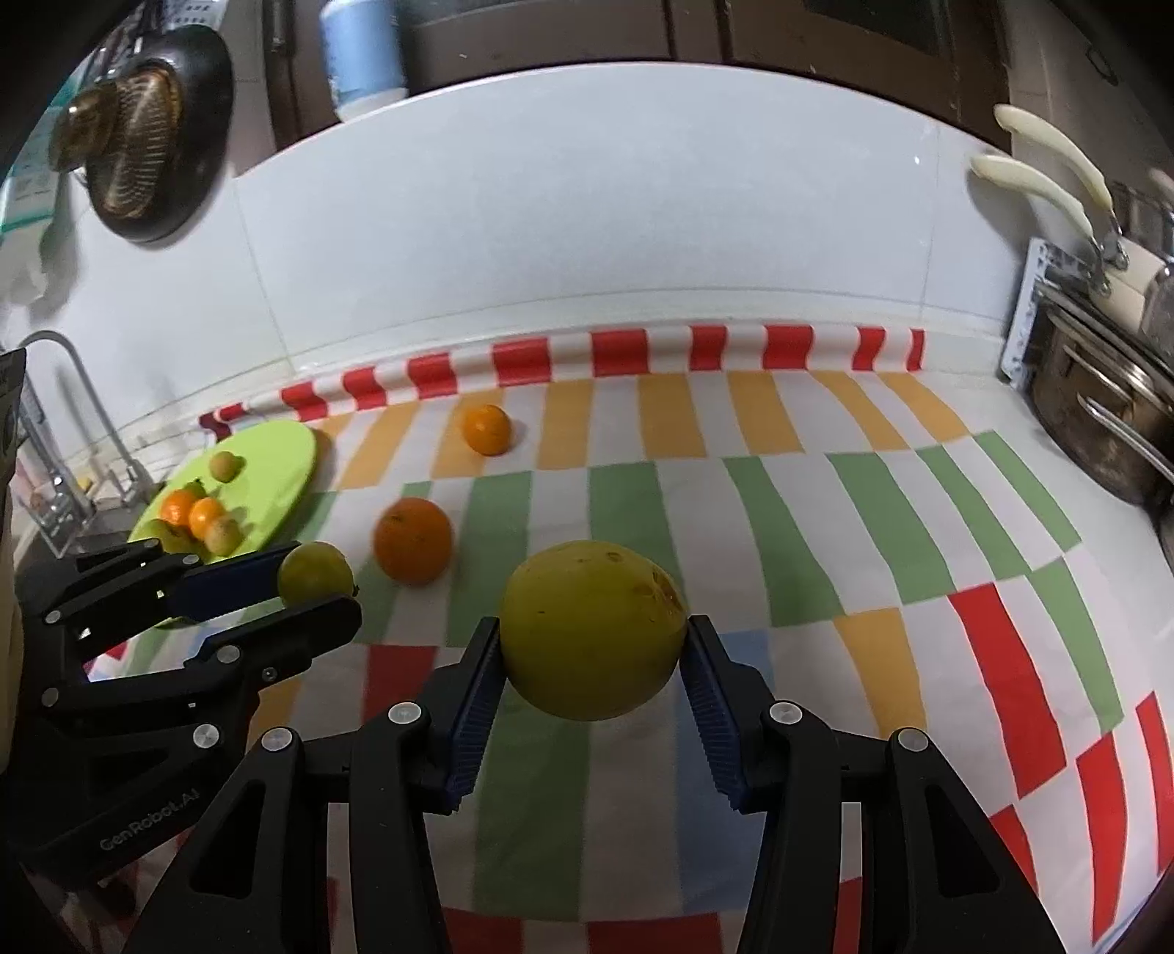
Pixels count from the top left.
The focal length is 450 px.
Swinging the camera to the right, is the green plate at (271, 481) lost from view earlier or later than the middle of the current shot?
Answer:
earlier
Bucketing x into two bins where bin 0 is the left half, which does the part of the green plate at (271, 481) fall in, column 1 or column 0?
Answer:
column 0
